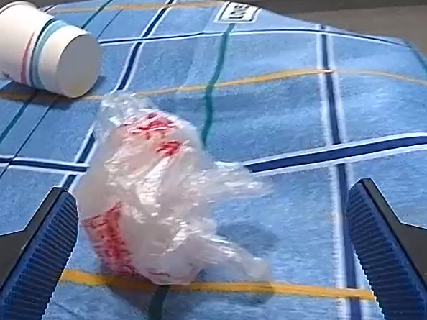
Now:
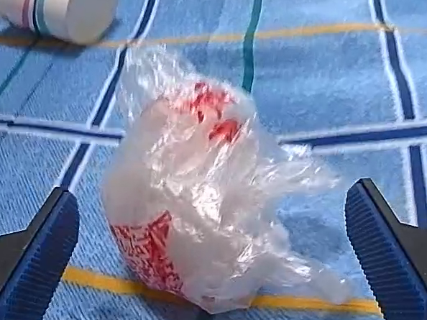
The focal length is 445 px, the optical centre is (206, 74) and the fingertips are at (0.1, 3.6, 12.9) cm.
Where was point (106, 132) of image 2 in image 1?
[90, 166]
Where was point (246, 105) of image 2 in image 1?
[188, 130]
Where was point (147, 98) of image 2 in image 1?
[113, 128]
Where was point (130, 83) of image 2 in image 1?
[104, 121]
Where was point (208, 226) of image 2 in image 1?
[147, 210]
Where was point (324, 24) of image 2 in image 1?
[274, 72]
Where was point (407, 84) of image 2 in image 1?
[337, 115]
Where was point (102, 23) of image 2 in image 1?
[89, 80]
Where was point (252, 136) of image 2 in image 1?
[189, 152]
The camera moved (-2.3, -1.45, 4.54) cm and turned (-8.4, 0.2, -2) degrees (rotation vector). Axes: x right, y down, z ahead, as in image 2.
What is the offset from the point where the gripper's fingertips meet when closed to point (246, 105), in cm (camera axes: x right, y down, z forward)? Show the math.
Match in image 1: (188, 130)
Lens distortion: small
Without the rotation = (188, 130) rotated by (8.4, -0.2, 2) degrees = (186, 64)
Shift in x = 186 - 246 = -60 px
Pixels from centre = 186 - 206 = -20 px
Depth = (focal length * move right - pixels from centre * move ahead) / shift = (445 * (-2.3) - (-20) * 4.54) / (-60) = (-1023.5 - (-90.8)) / (-60) = -932.7 / (-60) = 15.5 cm
Right of the camera = (x - centre x) * depth / focal length = (246 - 206) * 15.5 / 445 = 1.4 cm
Down from the camera = (y - centre y) * depth / focal length = (105 - 74) * 15.5 / 445 = 1.1 cm
From the fingertips = (right, down, depth) - fingertips = (1.4, 1.1, 15.5) - (0.1, 3.6, 12.9) = (1.3, -2.5, 2.6) cm
If I closed now, would that point be between the fingertips? no
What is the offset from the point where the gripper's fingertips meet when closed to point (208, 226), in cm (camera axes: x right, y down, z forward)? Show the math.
Match in image 1: (147, 210)
Lens distortion: small
Without the rotation = (147, 210) rotated by (8.4, -0.2, 2) degrees = (144, 139)
Shift in y = 139 - 226 = -87 px
Pixels from centre = 139 - 74 = 65 px
Depth = (focal length * move down - pixels from centre * move ahead) / shift = (445 * (-1.45) - 65 * 4.54) / (-87) = (-645.25 - 295.1) / (-87) = -940.35 / (-87) = 10.8 cm
Right of the camera = (x - centre x) * depth / focal length = (208 - 206) * 10.8 / 445 = 0.0 cm
Down from the camera = (y - centre y) * depth / focal length = (226 - 74) * 10.8 / 445 = 3.7 cm
From the fingertips = (right, down, depth) - fingertips = (0.0, 3.7, 10.8) - (0.1, 3.6, 12.9) = (-0.1, 0.1, -2.1) cm
If I closed now, would that point be between the fingertips? yes
